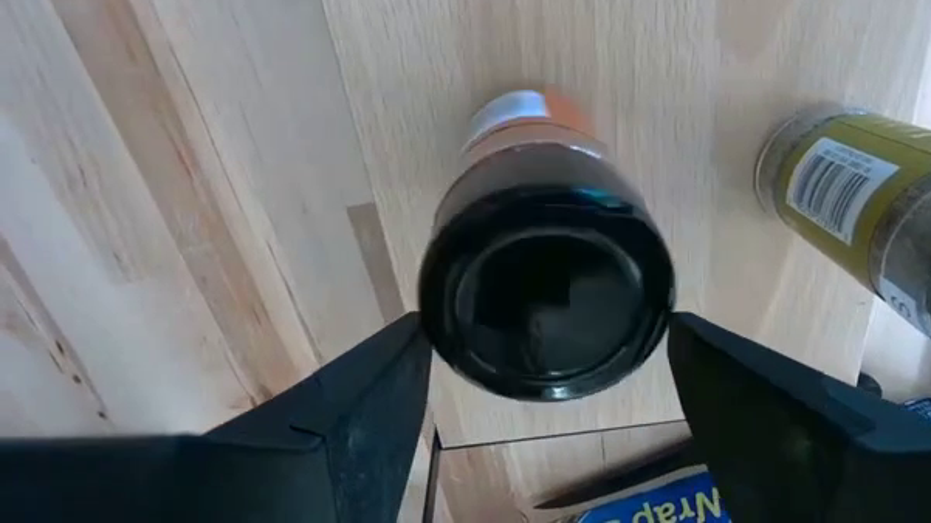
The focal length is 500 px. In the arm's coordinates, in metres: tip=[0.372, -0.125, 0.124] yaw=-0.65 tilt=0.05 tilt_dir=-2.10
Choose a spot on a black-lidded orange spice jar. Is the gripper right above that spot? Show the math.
Black-lidded orange spice jar: at (546, 277)
Where the gripper would land: (553, 331)
Error right in the image ≈ -0.003 m
Error up in the image ≈ 0.018 m
Image right, in the arm's axes = (cos(yaw), sin(yaw)) = (cos(-0.65), sin(-0.65)) = (0.796, -0.605)
Image up, in the arm's axes = (-sin(yaw), cos(yaw)) = (0.605, 0.796)
Move = error right × image right + error up × image up = -0.003 × (0.796, -0.605) + 0.018 × (0.605, 0.796) = (0.009, 0.016) m
Target = tip + move = (0.372, -0.125) + (0.009, 0.016) = (0.381, -0.109) m
Length of the move = √(0.009² + 0.016²) = 0.018 m
Lined up (within 0.02 m)? 0.018 < 0.02, so yes
